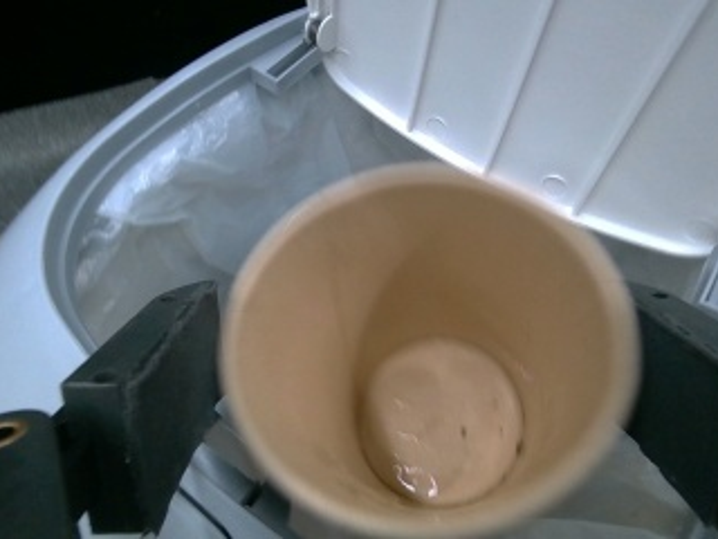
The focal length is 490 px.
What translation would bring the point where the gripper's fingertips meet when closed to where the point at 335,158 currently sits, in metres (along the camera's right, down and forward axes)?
(-0.020, -0.053, 0.094)

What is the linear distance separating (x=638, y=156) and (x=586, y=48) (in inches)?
1.30

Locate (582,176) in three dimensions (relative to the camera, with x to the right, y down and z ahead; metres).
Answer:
(0.068, -0.029, 0.149)

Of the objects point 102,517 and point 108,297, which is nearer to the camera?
point 102,517

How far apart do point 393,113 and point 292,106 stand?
38 millimetres

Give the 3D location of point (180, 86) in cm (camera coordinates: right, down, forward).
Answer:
(-5.6, -5.8, 15.3)

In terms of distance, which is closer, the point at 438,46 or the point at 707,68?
the point at 707,68

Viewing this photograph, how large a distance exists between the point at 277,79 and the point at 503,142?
7.9 cm

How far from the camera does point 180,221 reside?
16.4 cm

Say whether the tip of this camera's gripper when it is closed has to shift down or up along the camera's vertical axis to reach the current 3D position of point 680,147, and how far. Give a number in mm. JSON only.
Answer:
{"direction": "up", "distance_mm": 39}

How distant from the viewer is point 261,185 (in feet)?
0.62

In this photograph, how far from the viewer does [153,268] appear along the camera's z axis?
0.524 ft

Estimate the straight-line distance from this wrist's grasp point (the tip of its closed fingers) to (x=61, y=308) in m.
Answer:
0.08

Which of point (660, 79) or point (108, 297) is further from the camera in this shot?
point (108, 297)

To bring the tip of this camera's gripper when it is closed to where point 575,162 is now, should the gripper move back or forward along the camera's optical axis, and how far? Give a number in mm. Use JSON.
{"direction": "forward", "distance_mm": 35}

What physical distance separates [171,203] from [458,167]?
0.324 ft

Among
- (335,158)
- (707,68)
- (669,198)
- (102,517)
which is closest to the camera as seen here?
(102,517)

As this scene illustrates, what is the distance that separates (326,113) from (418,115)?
39 mm

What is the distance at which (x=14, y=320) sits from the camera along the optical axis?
0.11 m

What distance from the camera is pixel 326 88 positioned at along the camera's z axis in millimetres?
185

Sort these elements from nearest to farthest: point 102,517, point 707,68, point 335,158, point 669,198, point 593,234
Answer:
point 102,517, point 707,68, point 669,198, point 593,234, point 335,158

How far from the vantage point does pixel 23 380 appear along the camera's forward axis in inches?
4.05

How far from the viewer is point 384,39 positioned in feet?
0.53

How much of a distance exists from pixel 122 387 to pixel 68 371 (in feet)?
0.18

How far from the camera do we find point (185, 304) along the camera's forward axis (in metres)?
0.08

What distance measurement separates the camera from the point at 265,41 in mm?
167

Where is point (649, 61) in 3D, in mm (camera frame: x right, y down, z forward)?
(72, -51, 119)
